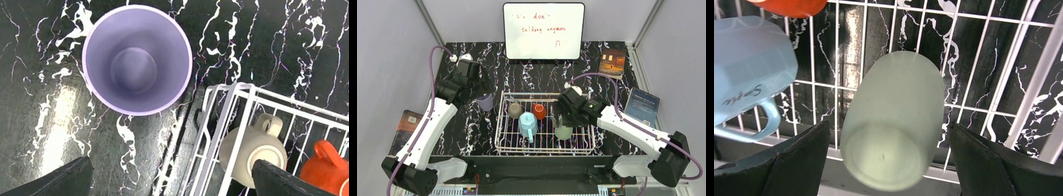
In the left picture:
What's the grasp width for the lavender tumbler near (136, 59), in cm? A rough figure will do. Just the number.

9

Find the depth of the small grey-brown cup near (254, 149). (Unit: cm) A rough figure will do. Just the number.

29

